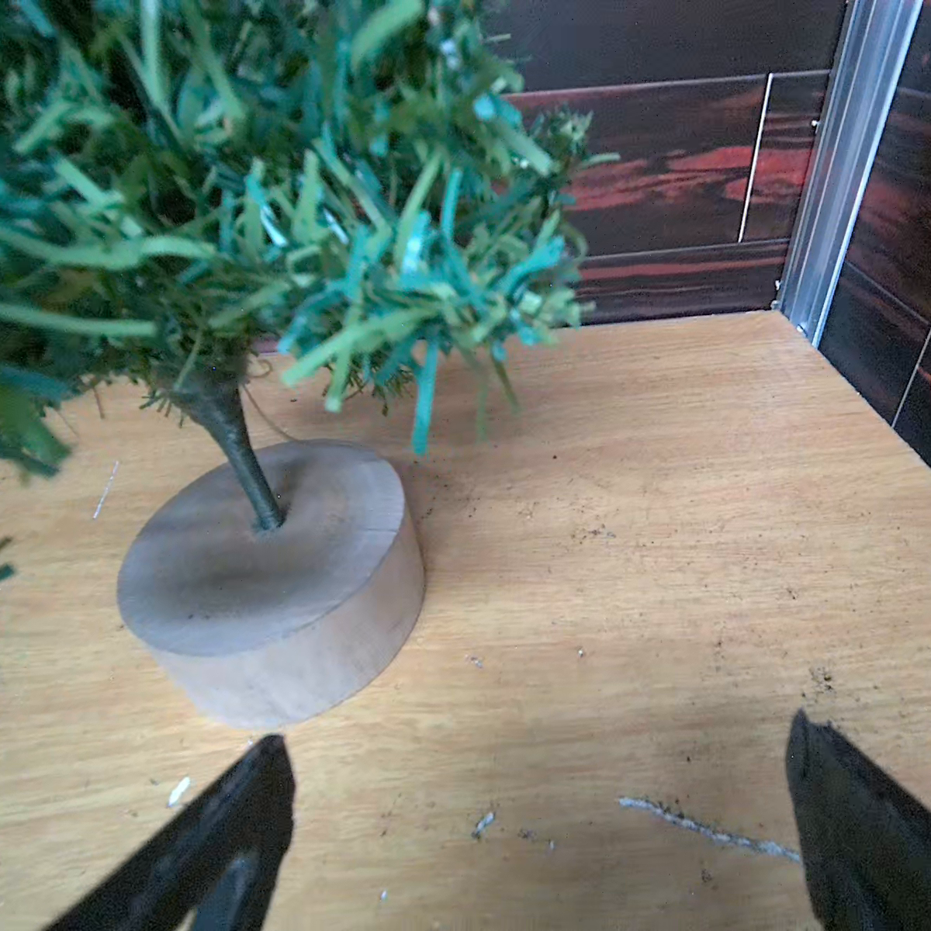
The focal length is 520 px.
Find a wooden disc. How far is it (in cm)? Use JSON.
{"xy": [270, 618], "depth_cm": 17.9}
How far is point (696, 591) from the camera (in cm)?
23.9
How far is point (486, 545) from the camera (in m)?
0.264
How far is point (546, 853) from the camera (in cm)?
16.7
